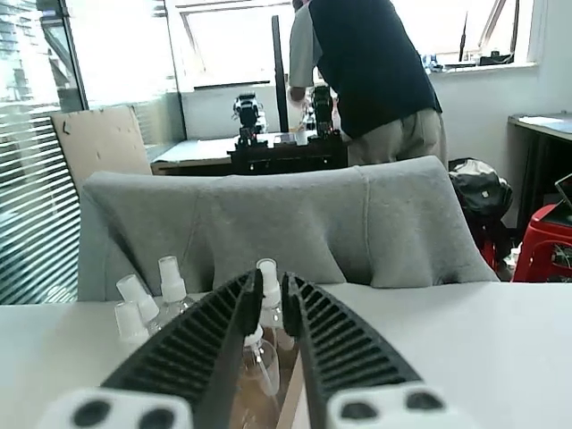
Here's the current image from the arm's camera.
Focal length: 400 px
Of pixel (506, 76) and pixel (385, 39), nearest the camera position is pixel (385, 39).
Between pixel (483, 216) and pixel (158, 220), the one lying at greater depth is pixel (483, 216).
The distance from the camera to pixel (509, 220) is 2.47 m.
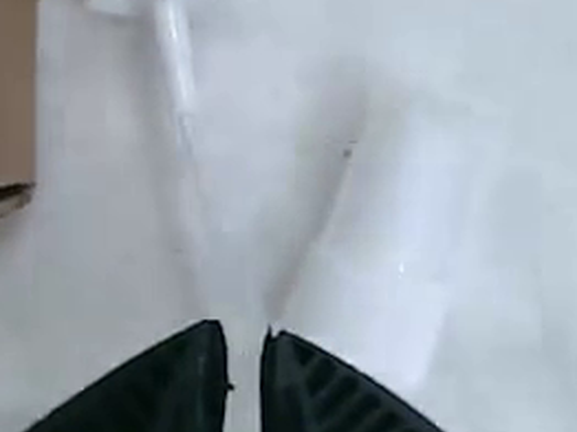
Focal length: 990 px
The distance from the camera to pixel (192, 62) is 0.16 m.
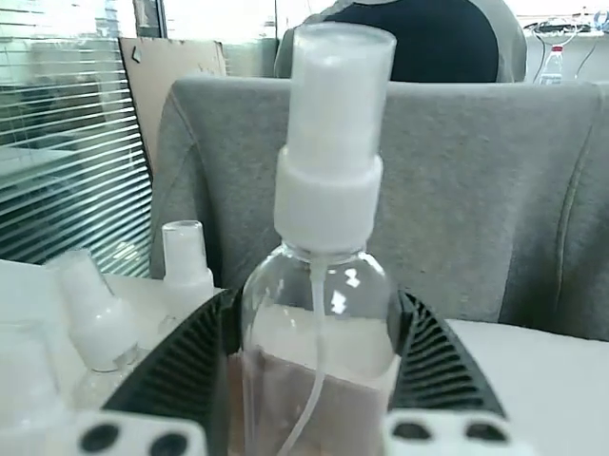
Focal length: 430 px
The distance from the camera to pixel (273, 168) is 0.39 m.
